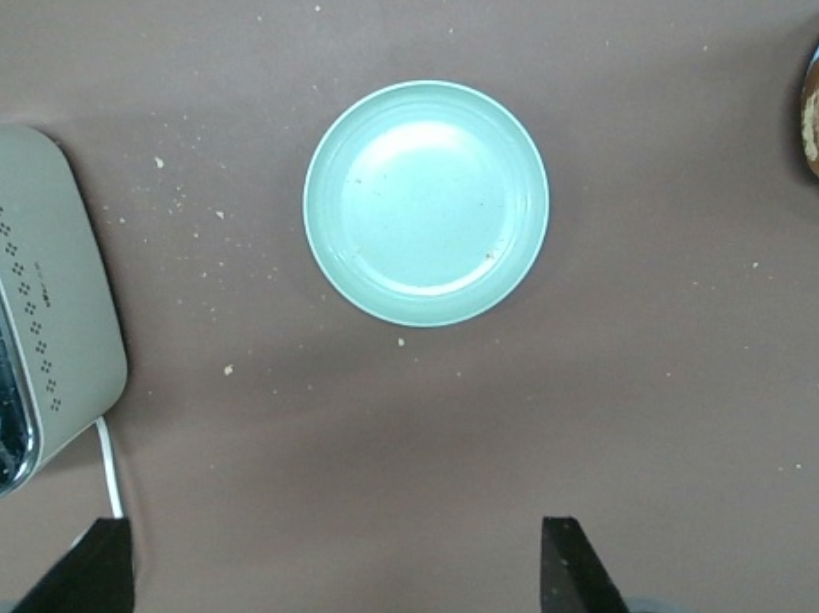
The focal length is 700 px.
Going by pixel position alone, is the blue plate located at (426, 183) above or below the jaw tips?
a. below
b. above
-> b. above
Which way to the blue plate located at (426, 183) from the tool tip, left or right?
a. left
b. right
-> b. right
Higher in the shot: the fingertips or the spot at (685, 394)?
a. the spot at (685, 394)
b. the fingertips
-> a. the spot at (685, 394)
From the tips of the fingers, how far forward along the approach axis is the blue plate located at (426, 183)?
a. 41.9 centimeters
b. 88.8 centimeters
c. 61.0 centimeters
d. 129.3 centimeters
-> a. 41.9 centimeters
